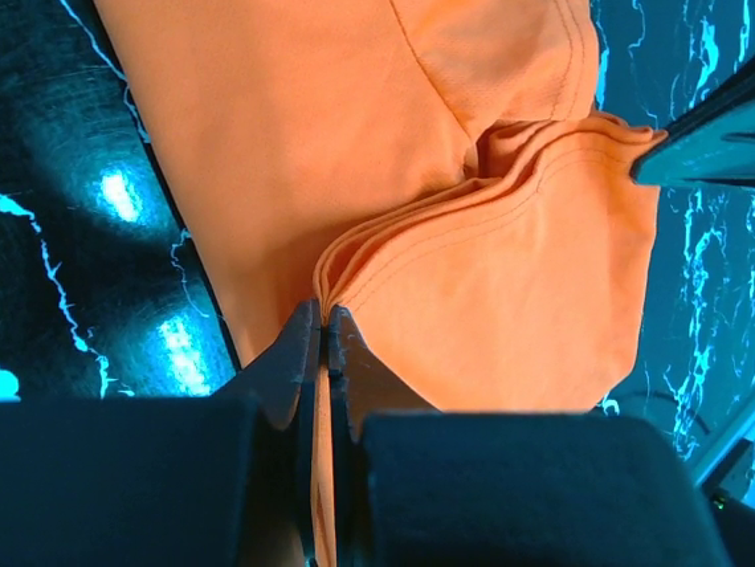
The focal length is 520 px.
Is 4cm more than the distance from the fingertips to the orange cloth at pixel [382, 143]?
no
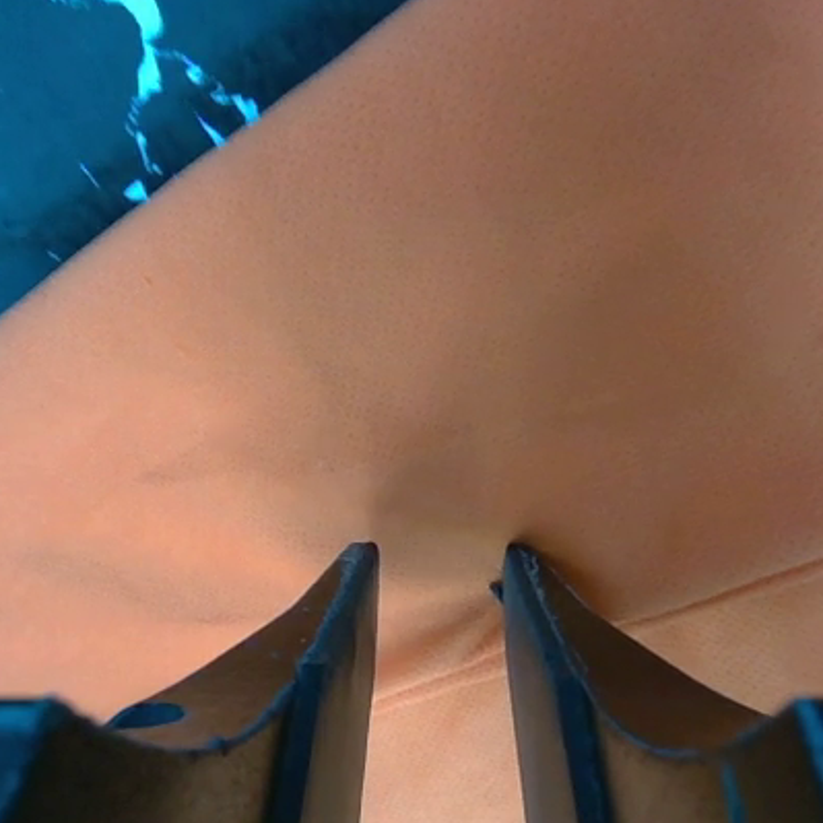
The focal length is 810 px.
Is 5cm more than the distance from the fingertips to the orange cloth at pixel [675, 271]?
no
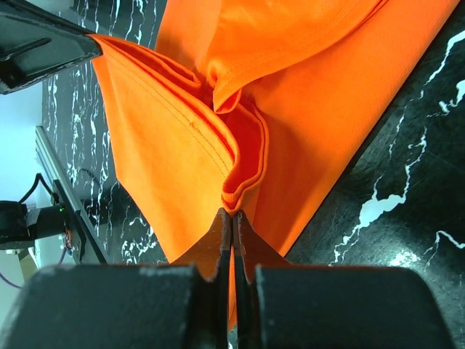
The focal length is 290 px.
Is 4.6cm more than the distance from the fingertips to the orange cloth at pixel [256, 132]?
no
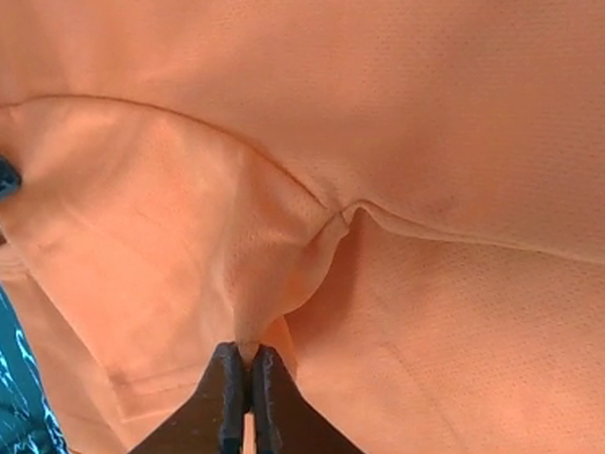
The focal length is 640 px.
Is 10cm more than the distance from the fingertips to the orange cloth at pixel [420, 133]?
yes
